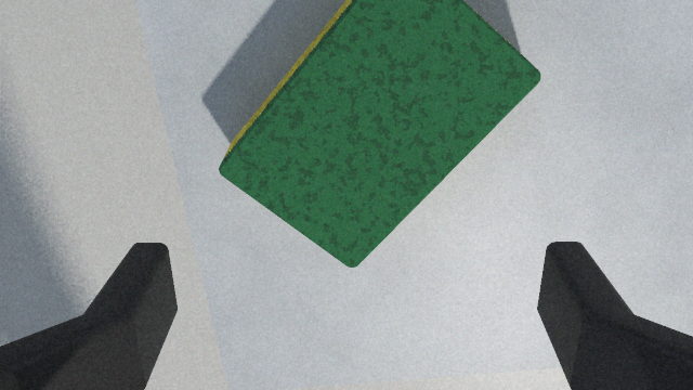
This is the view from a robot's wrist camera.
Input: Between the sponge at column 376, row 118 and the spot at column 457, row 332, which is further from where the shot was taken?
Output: The spot at column 457, row 332
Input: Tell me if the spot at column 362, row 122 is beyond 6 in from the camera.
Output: Yes
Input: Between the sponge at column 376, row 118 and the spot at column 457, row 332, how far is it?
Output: Around 5.2 in
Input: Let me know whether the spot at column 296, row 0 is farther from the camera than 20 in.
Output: No
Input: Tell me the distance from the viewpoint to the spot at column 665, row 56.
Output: Around 10.2 in
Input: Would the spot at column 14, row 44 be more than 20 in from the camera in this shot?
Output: No
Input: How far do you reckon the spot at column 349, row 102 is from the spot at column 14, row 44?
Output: Around 5.6 in
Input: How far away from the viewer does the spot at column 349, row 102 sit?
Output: Around 9.4 in
